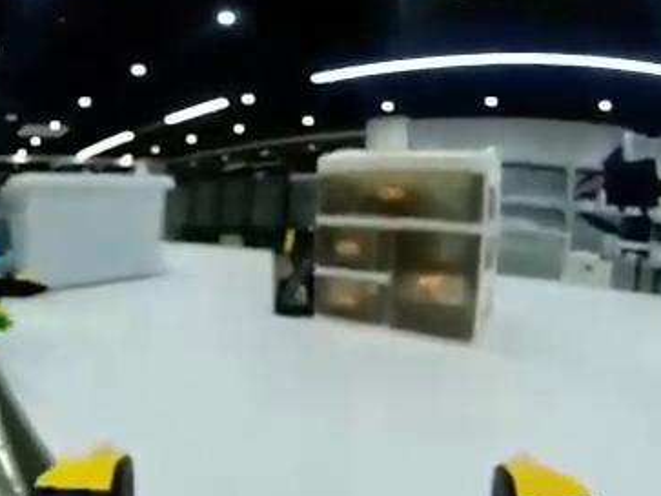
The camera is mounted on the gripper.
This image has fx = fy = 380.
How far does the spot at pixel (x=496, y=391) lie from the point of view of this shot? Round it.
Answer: I'd estimate 0.31 m.
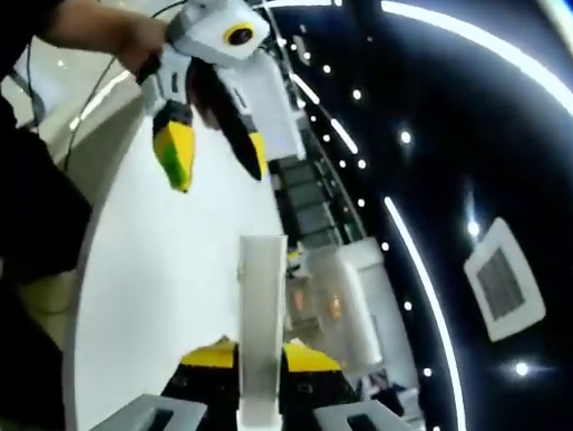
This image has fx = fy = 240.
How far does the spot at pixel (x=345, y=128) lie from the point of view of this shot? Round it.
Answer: I'd estimate 5.25 m.
